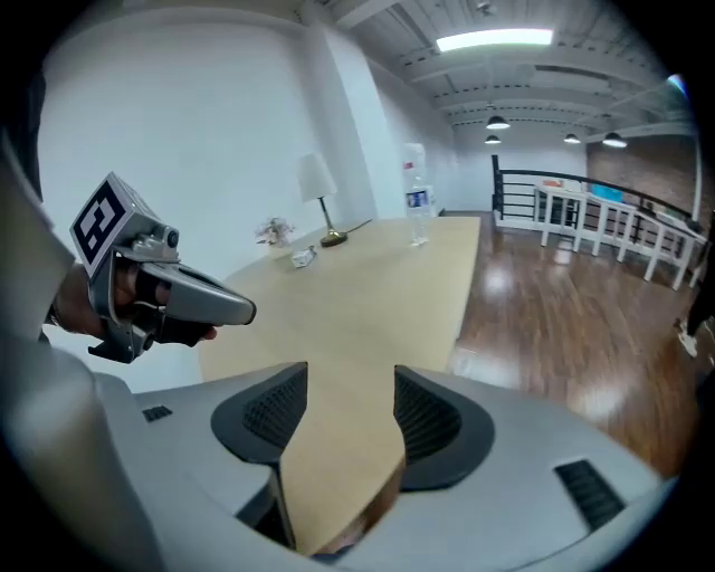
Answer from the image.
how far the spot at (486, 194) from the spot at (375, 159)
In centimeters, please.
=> The real-world distance between the spot at (486, 194) and the spot at (375, 159) is approximately 450.1 cm.
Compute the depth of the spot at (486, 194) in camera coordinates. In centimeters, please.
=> From where the picture was taken, the spot at (486, 194) is about 359.0 cm away.
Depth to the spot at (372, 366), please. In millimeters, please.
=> Seen from the camera, the spot at (372, 366) lies at a depth of 206 mm.
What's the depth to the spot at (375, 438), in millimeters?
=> The distance between the lens and the spot at (375, 438) is 132 mm.
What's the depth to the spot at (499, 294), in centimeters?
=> The spot at (499, 294) has a depth from the camera of 114.7 cm.
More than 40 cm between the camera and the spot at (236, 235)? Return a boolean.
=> true
